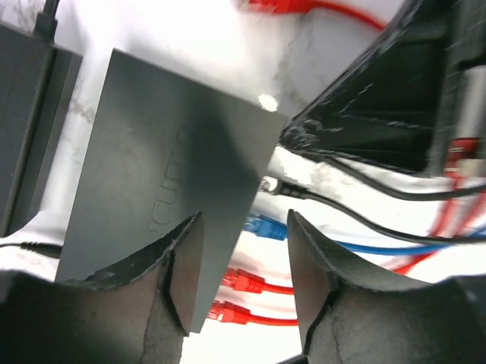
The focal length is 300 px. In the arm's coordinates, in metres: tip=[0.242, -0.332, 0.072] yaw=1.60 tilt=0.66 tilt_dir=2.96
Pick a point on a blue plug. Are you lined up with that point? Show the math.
Blue plug: pixel (265, 226)
Spot straight below the gripper: (235, 200)
Error right in the image ≈ 0.020 m
Error up in the image ≈ -0.022 m
Image right, in the arm's axes = (cos(yaw), sin(yaw)) = (cos(1.60), sin(1.60)) = (-0.029, 1.000)
Image up, in the arm's axes = (-sin(yaw), cos(yaw)) = (-1.000, -0.029)
Move = error right × image right + error up × image up = 0.020 × (-0.029, 1.000) + (-0.022) × (-1.000, -0.029) = (0.021, 0.021) m
Target = tip + move = (0.242, -0.332) + (0.021, 0.021) = (0.263, -0.311) m
Distance to move = √(0.021² + 0.021²) = 0.030 m
Lined up (within 0.02 m)? 0.030 ≥ 0.02, so no
